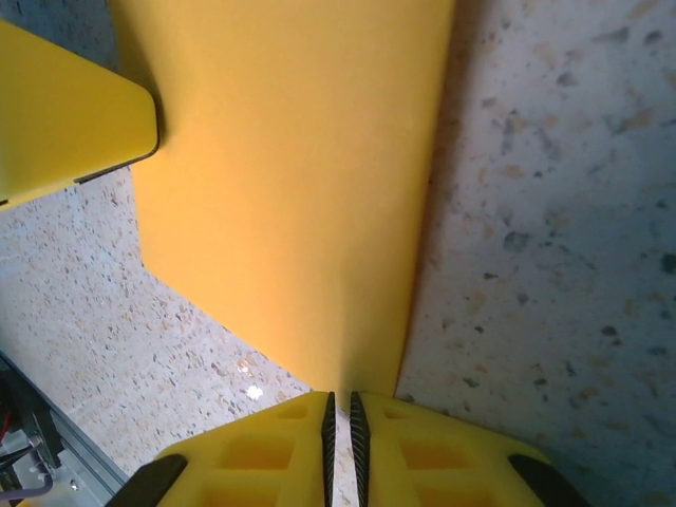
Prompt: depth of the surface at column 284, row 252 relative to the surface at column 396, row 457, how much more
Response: 2.7cm

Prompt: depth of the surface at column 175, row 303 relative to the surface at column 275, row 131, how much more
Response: 5.3cm

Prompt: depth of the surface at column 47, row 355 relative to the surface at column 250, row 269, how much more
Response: 17.5cm

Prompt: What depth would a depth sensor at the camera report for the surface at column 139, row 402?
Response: 18.7cm

